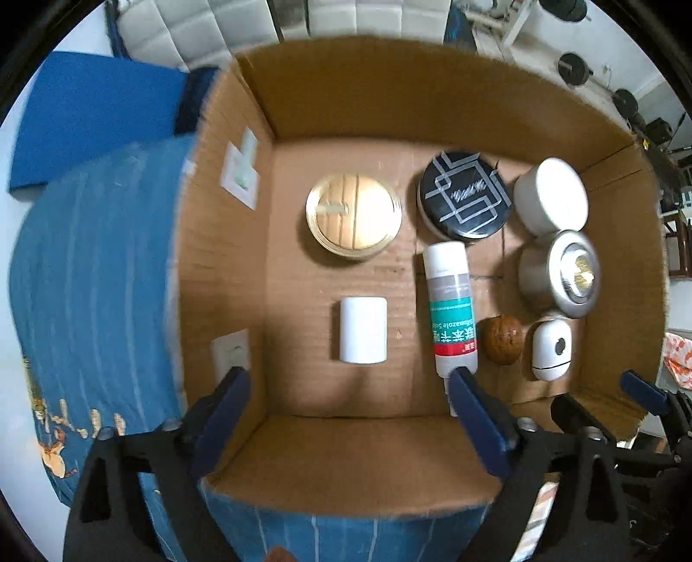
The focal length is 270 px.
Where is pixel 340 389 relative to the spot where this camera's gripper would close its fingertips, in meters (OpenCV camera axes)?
(-0.005, 0.041, 0.068)

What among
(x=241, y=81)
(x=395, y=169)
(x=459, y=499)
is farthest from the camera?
(x=395, y=169)

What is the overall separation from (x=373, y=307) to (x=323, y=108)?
0.506ft

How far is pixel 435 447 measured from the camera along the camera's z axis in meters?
0.149

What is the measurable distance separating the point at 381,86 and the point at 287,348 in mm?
206

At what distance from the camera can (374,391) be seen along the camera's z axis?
198 mm

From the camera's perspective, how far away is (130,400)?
0.203 m

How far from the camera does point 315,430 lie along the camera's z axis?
0.579 feet

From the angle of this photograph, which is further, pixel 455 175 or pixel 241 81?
pixel 455 175

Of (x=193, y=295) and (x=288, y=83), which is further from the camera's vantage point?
(x=288, y=83)

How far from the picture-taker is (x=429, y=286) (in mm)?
178

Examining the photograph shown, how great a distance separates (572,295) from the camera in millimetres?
139

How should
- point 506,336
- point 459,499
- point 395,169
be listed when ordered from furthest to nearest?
point 395,169
point 506,336
point 459,499

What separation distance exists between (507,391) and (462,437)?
75mm

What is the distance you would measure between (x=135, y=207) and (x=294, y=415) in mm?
260

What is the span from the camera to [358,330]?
0.558ft

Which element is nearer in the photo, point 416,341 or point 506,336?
point 506,336

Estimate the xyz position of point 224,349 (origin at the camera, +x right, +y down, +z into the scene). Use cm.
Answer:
(-6.9, 3.1, 13.6)

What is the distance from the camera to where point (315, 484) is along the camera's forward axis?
0.377 ft

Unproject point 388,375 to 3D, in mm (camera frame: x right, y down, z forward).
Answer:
(32, 64, 198)

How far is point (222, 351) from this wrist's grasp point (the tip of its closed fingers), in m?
0.069

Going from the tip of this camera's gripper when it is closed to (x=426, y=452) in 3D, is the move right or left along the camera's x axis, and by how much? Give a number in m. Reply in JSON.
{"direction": "right", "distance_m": 0.051}

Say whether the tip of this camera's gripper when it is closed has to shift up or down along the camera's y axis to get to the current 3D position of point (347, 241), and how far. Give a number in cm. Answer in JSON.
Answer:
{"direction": "up", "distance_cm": 6.9}

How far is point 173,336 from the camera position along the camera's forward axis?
96 mm

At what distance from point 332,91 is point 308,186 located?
80mm

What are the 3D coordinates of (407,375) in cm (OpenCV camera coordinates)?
(4.7, 6.4, 19.8)

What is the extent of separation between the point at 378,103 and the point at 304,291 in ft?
0.511
